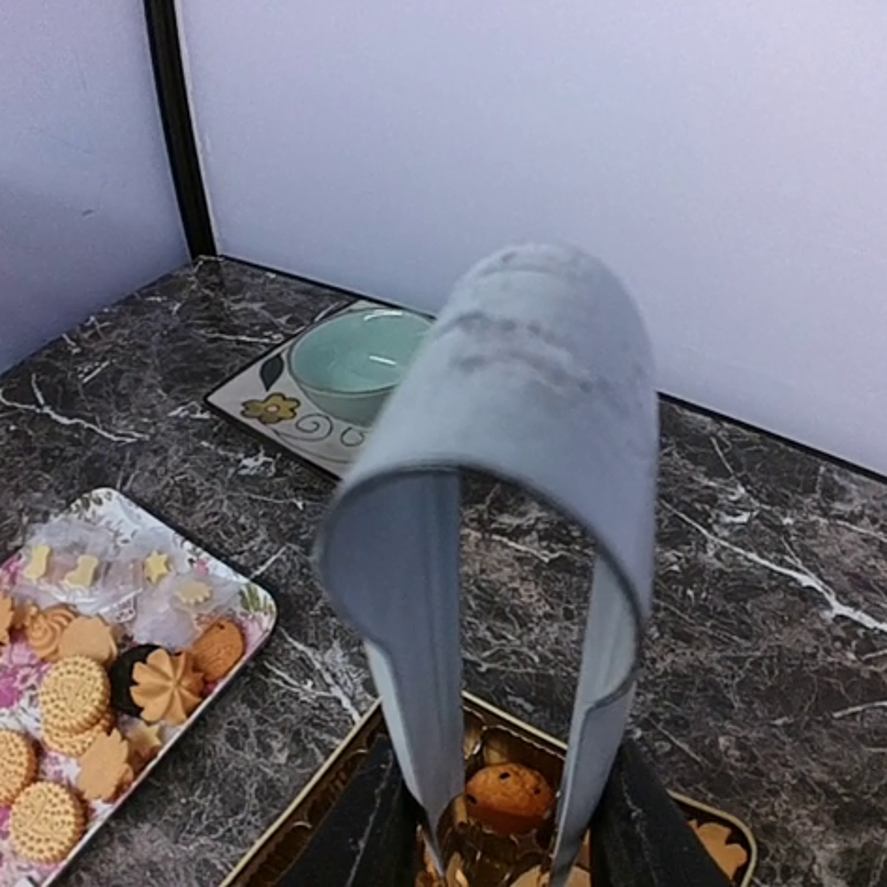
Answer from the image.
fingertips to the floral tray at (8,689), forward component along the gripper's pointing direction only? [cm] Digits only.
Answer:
14.0
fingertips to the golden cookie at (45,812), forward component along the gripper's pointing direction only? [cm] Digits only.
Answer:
6.8
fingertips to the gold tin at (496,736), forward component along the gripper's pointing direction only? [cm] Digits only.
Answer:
12.2
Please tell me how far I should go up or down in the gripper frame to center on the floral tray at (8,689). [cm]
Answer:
18.5 down
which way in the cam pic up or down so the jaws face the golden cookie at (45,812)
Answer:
down
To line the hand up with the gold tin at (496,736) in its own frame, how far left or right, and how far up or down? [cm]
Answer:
0.4 left, 14.8 down
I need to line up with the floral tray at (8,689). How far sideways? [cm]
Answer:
31.2 left
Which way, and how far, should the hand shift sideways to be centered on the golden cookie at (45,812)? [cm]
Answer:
24.2 left
